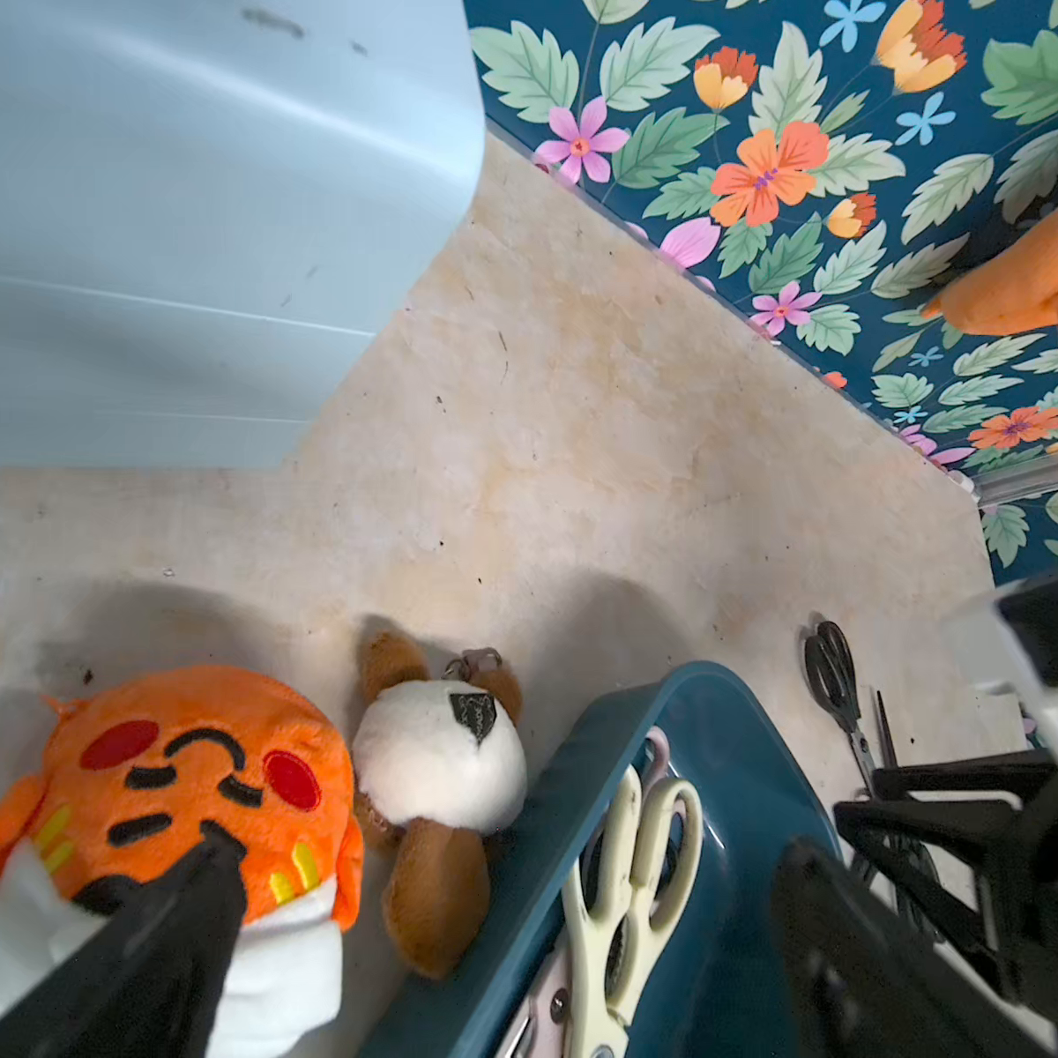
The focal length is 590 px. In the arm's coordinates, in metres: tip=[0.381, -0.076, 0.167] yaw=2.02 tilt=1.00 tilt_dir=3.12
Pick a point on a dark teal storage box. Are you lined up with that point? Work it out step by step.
Dark teal storage box: pixel (718, 1004)
Where the gripper would land if it went straight down: (321, 831)
Gap right in the image: about 0.216 m
Gap up in the image: about -0.081 m
Image right, in the arm's axes = (cos(yaw), sin(yaw)) = (cos(2.02), sin(2.02)) = (-0.434, 0.901)
Image up, in the arm's axes = (-sin(yaw), cos(yaw)) = (-0.901, -0.434)
Move = gap right * image right + gap up * image up = 0.216 * (-0.434, 0.901) + (-0.081) * (-0.901, -0.434) = (-0.021, 0.230) m
Goal = tip + move = (0.381, -0.076) + (-0.021, 0.230) = (0.360, 0.154) m
Distance to move = sqrt((-0.021)^2 + 0.230^2) = 0.231 m
Lined up (within 0.02 m)? 0.231 >= 0.02, so no
